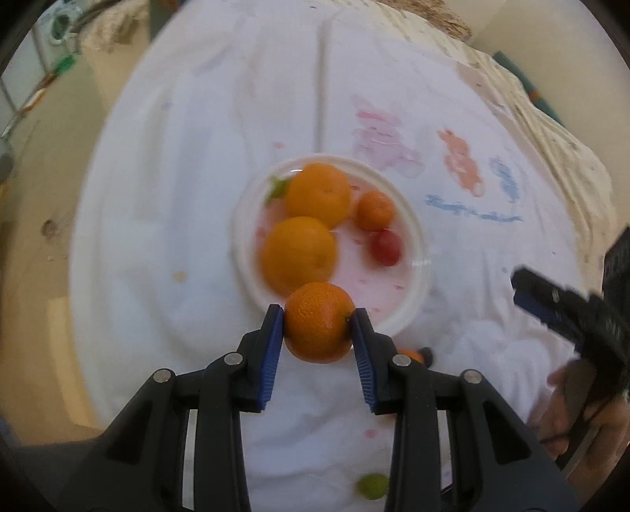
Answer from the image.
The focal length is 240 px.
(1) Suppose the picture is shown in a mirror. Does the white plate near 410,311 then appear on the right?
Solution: No.
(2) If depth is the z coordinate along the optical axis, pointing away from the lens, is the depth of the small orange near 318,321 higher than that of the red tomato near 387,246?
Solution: No.
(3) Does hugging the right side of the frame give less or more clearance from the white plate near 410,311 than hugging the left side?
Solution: Less.
